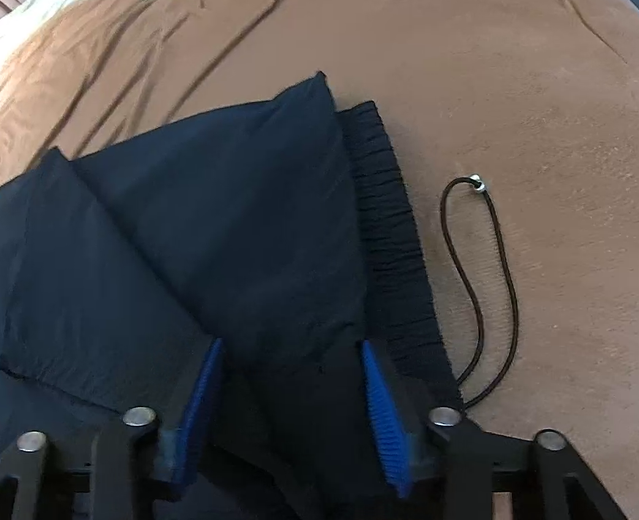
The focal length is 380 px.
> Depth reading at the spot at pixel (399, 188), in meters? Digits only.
0.164
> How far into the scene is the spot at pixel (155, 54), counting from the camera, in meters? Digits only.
0.345
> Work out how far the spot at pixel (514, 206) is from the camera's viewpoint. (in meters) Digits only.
0.183
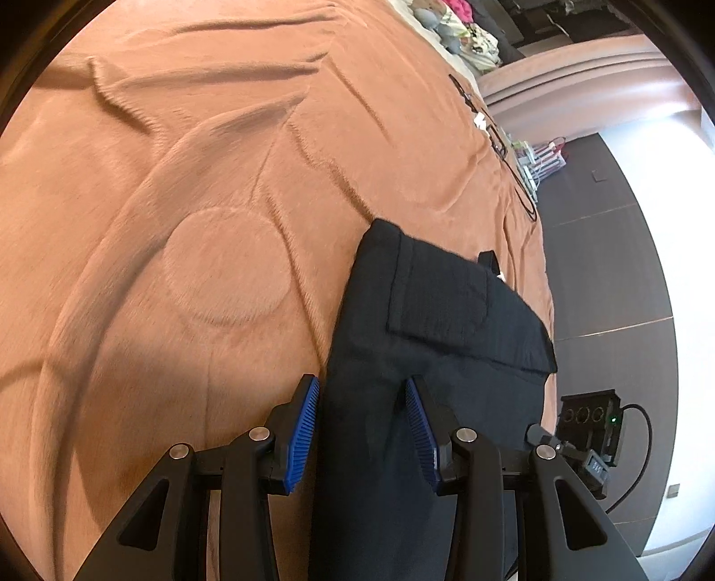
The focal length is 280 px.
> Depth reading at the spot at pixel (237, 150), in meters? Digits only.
0.093
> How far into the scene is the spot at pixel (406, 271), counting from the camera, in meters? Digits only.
0.132
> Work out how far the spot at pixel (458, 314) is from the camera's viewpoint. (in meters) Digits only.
0.139
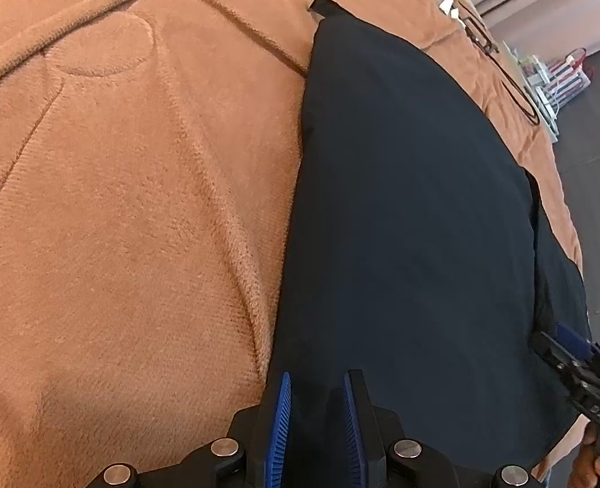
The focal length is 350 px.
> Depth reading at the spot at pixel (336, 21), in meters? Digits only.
0.218
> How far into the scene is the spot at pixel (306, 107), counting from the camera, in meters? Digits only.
0.175
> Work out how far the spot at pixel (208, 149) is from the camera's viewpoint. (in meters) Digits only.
0.140
